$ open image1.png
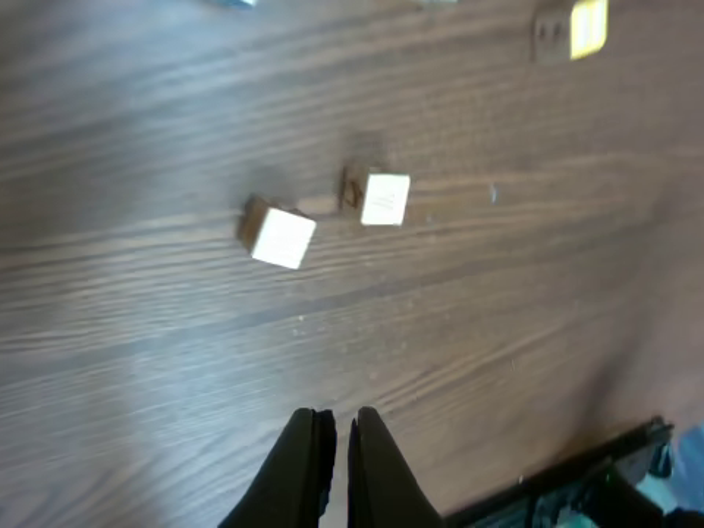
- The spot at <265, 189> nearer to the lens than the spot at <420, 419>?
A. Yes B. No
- A
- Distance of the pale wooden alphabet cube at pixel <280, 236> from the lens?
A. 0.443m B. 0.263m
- B
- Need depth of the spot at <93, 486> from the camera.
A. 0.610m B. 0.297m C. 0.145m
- B
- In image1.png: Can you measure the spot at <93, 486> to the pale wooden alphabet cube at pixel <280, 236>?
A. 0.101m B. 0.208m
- B
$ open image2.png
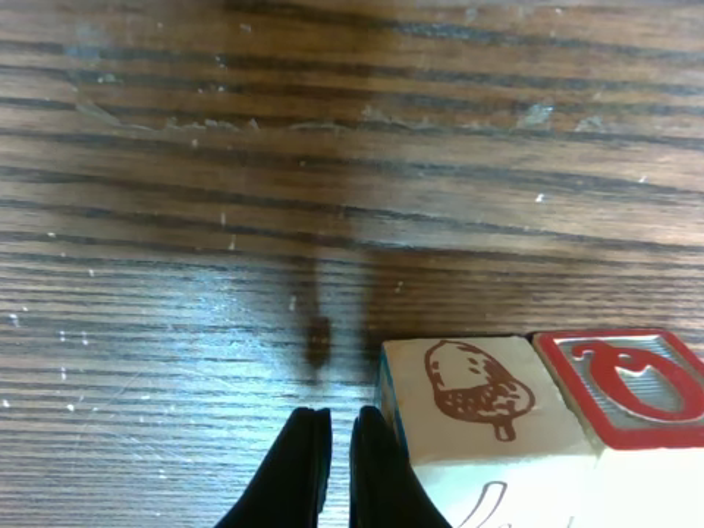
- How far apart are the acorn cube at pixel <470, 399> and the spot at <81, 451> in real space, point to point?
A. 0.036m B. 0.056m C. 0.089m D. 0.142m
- C
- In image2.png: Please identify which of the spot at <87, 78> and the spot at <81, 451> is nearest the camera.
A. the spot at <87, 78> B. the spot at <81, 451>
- A
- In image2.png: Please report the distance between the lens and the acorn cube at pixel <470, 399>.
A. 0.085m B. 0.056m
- A
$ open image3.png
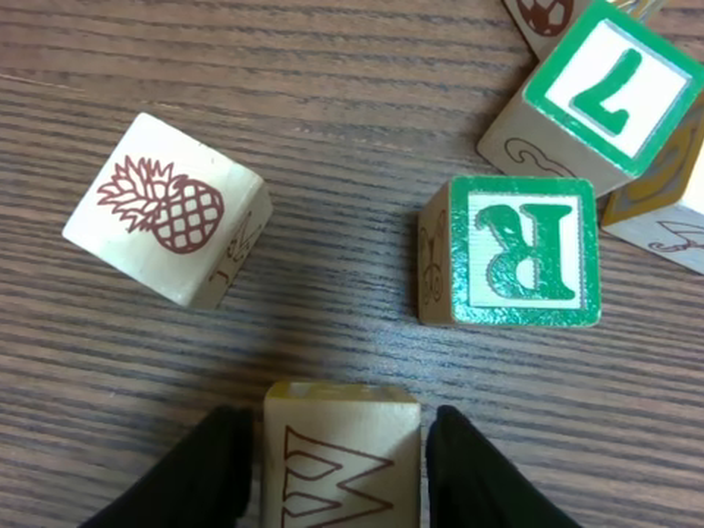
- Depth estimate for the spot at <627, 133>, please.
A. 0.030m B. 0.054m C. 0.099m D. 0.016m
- C
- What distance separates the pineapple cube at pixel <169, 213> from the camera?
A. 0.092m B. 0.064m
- A
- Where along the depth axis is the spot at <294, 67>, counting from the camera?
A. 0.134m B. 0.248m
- A
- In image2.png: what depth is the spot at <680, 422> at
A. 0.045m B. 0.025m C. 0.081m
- C
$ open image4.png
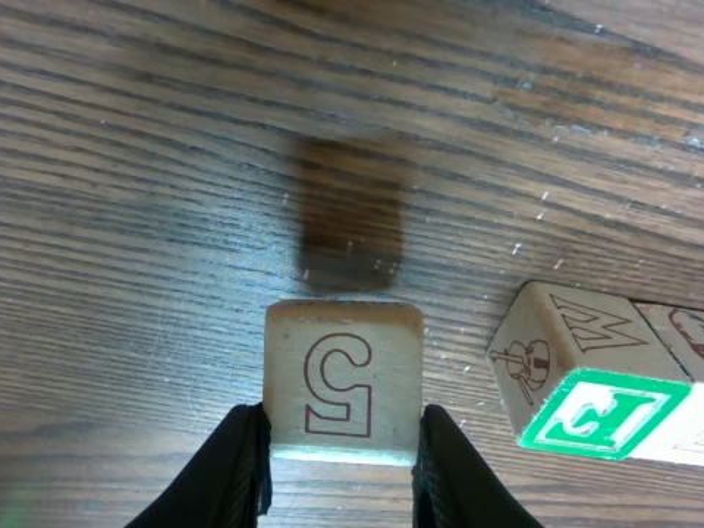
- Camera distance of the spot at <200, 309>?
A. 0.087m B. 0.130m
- B
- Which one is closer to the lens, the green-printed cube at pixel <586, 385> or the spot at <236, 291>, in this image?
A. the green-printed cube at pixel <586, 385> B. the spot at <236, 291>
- A
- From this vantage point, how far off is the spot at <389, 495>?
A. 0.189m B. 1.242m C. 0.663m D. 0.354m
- A
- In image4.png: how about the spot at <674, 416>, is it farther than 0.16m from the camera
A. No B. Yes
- A
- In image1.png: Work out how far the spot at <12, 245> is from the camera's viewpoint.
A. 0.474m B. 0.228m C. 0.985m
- B
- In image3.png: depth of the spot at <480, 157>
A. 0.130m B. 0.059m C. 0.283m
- A
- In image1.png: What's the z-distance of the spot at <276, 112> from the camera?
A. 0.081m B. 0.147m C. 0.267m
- C
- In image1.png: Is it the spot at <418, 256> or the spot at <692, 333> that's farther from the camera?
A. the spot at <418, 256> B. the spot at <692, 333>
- B
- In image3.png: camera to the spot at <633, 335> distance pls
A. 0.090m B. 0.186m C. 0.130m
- C
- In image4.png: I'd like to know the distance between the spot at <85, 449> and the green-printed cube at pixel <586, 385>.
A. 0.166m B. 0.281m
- A
